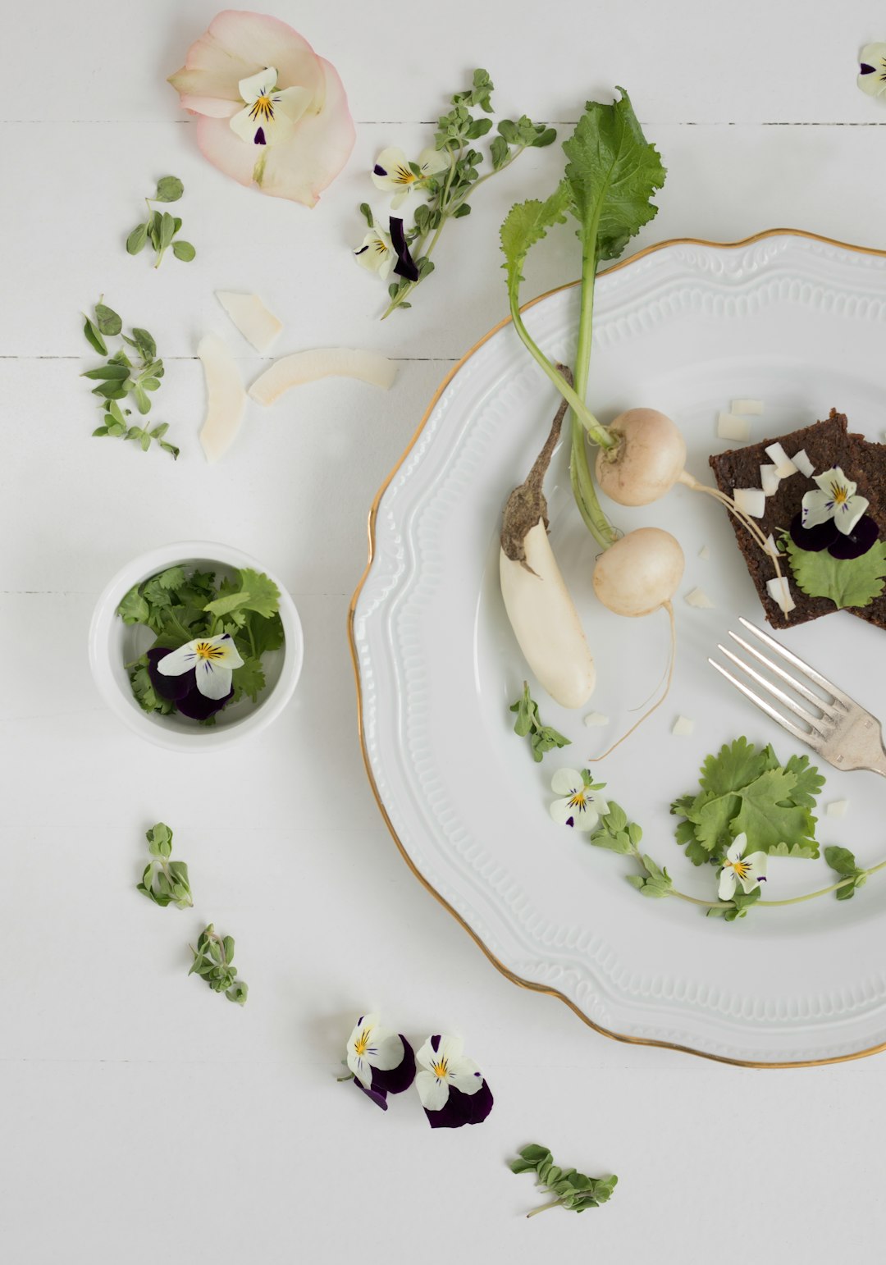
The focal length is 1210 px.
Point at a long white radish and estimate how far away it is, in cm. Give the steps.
Position in the image: (542, 588)
Edge pixels: (559, 366), (562, 705)
Size in the image = sqrt((562 - 559)**2 + (705 - 366)**2) = 339 px
Real size ~ 10.7 cm
Distance = focal length * real size / size in the image = 1210 * 10.7 / 339 = 38.2 cm
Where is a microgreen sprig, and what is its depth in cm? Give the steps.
Position in the image: (458, 176)
Edge pixels: (382, 317), (491, 83)
Size in the image = sqrt((491 - 382)**2 + (317 - 83)**2) = 258 px
Real size ~ 8.5 cm
Distance = focal length * real size / size in the image = 1210 * 8.5 / 258 = 39.9 cm
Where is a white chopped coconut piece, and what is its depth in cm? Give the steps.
Position in the image: (321, 370)
Edge pixels: (252, 383), (393, 361)
Size in the image = sqrt((393 - 252)**2 + (383 - 361)**2) = 143 px
Real size ~ 4.7 cm
Distance = focal length * real size / size in the image = 1210 * 4.7 / 143 = 39.8 cm
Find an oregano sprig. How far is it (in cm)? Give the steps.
Position in the image: (125, 380)
Edge pixels: (102, 296), (146, 452)
Size in the image = sqrt((146 - 102)**2 + (452 - 296)**2) = 162 px
Real size ~ 5.3 cm
Distance = focal length * real size / size in the image = 1210 * 5.3 / 162 = 39.6 cm
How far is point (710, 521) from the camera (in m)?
0.398
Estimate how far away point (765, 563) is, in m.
0.388
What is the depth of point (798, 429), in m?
0.395
